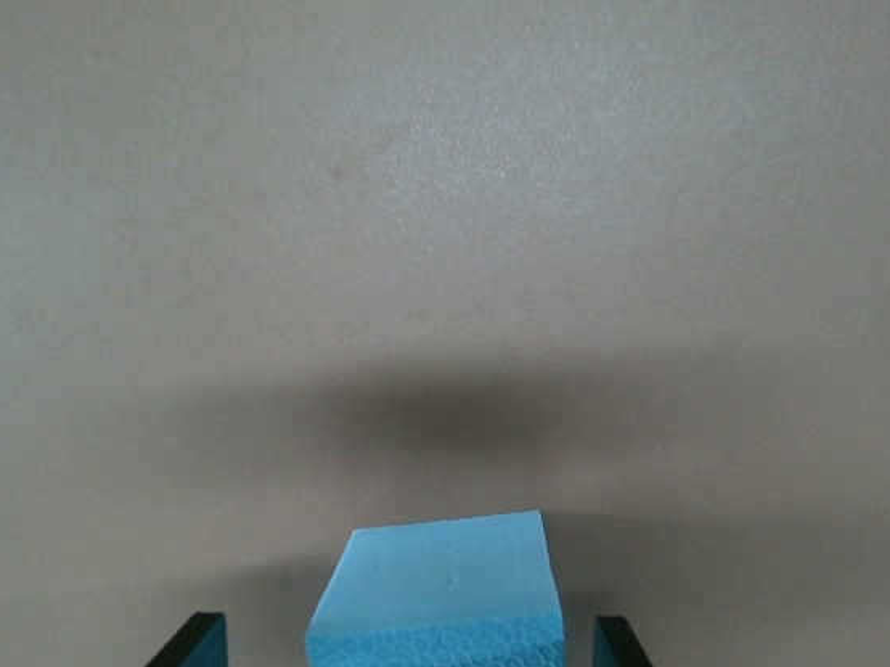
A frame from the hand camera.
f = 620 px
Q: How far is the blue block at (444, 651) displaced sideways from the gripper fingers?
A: 0.9 centimetres right
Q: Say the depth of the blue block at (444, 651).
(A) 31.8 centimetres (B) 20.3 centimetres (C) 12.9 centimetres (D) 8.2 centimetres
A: (C)
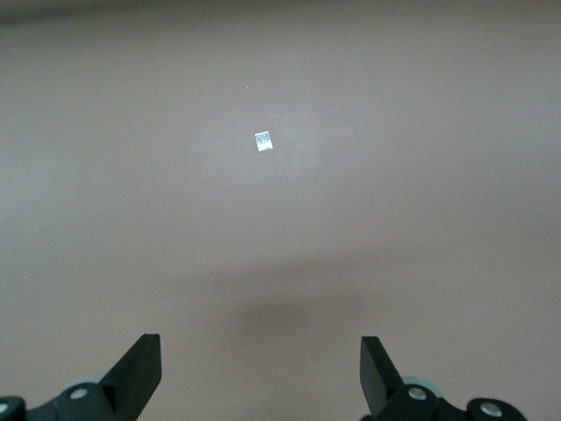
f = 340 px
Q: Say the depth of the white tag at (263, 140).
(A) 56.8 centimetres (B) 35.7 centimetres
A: (A)
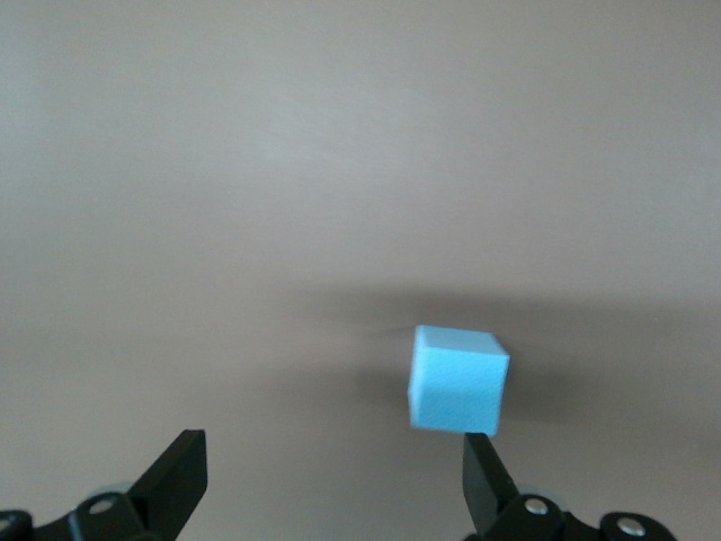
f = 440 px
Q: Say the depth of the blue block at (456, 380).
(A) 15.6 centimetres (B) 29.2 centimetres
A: (B)
